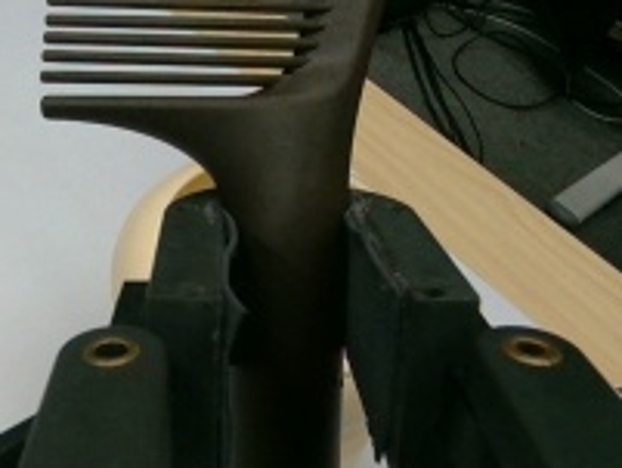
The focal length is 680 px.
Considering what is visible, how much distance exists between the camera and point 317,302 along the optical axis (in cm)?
8.8

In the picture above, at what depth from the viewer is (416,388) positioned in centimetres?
7.4

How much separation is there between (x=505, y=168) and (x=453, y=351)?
142.5cm

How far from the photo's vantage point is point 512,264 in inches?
15.45

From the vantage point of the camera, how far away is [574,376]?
0.07 m

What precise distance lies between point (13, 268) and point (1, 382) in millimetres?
56

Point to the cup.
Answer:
[146,221]

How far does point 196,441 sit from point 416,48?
5.481 ft

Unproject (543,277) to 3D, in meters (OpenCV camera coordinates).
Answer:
(0.127, 0.023, 0.391)

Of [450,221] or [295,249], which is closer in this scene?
[295,249]

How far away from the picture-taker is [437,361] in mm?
74

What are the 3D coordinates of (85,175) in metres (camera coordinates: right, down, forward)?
(-0.116, -0.030, 0.334)

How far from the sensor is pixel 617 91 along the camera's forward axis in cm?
169.6

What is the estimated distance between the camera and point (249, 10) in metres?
0.08

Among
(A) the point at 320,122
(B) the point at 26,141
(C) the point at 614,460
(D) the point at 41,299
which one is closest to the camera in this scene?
(C) the point at 614,460

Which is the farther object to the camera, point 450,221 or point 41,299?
point 450,221

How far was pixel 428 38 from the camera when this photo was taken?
5.558ft

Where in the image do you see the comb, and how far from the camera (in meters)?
[276,23], 0.078 meters

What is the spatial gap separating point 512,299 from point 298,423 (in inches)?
12.02
